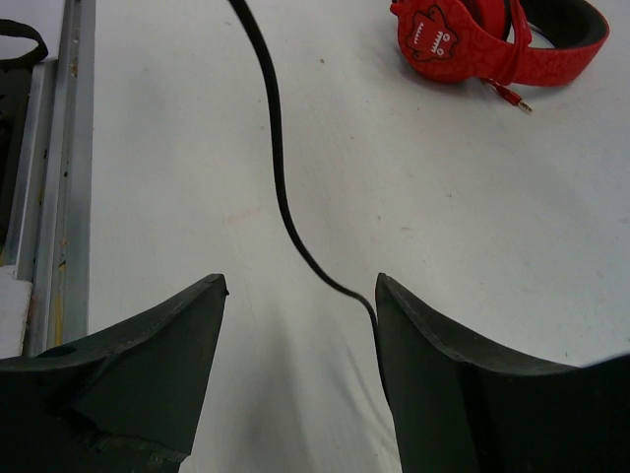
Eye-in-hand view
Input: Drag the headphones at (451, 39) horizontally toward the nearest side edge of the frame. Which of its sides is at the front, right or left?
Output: right
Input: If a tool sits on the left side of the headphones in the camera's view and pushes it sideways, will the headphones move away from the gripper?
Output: yes
